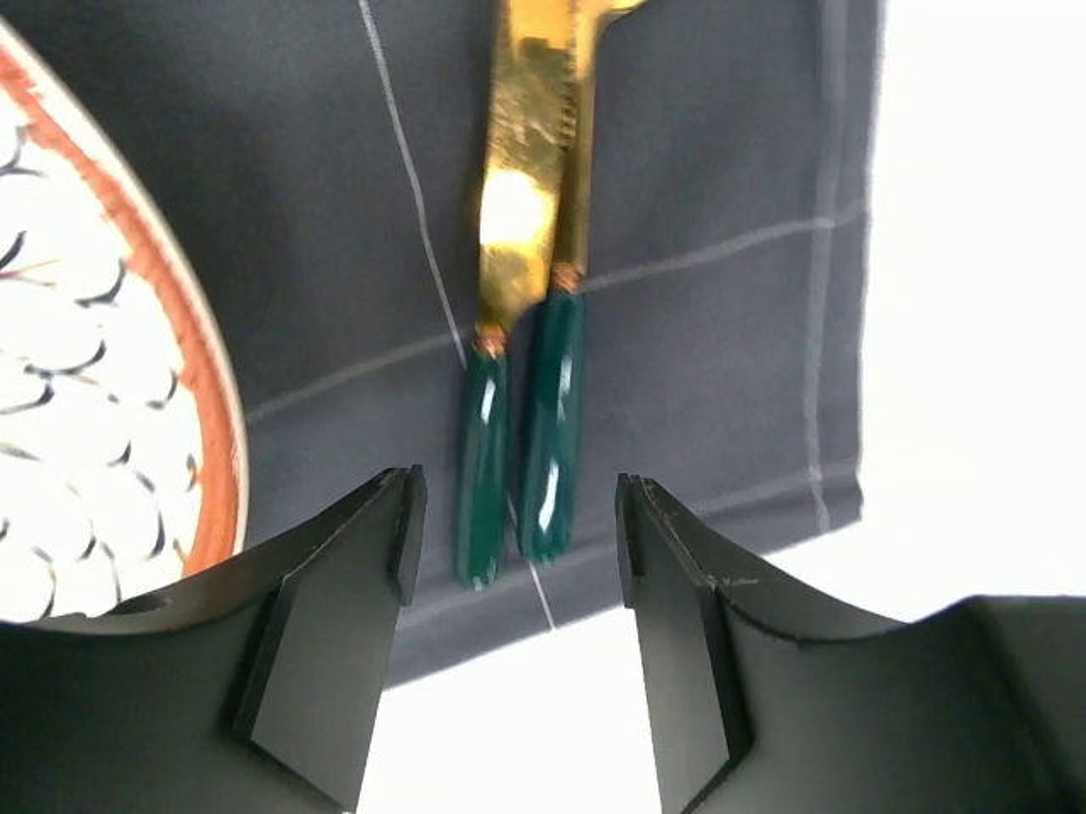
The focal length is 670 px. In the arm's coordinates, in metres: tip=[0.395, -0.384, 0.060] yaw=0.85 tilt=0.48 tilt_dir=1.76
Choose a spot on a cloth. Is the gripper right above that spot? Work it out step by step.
Cloth: at (302, 136)
Where the gripper would land: (486, 423)
Gap right in the image ~ -0.034 m
Gap up in the image ~ 0.072 m
Image right, in the arm's axes = (cos(yaw), sin(yaw)) = (cos(0.85), sin(0.85)) = (0.660, 0.751)
Image up, in the arm's axes = (-sin(yaw), cos(yaw)) = (-0.751, 0.660)
Move = gap right * image right + gap up * image up = -0.034 * (0.660, 0.751) + 0.072 * (-0.751, 0.660) = (-0.077, 0.022) m
Goal = tip + move = (0.395, -0.384) + (-0.077, 0.022) = (0.318, -0.362) m
Length of the move = sqrt((-0.077)**2 + 0.022**2) = 0.080 m
Lined up (within 0.02 m)? 0.080 >= 0.02, so no
